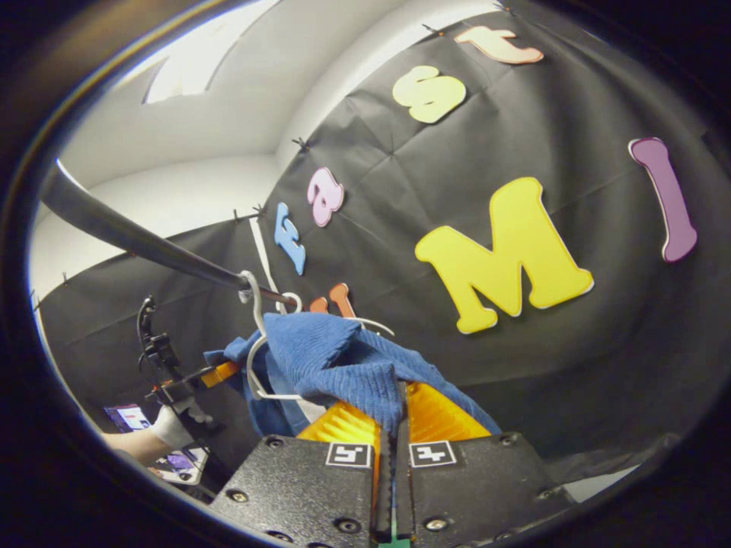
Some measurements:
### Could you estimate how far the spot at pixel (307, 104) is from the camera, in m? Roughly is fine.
1.42 m

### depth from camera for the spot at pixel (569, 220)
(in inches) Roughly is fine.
13 in

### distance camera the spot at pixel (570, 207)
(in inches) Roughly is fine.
13 in

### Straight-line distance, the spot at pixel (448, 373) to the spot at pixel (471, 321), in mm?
208 mm

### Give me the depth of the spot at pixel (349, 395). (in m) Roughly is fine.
0.10 m

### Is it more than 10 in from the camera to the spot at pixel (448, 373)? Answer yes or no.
yes

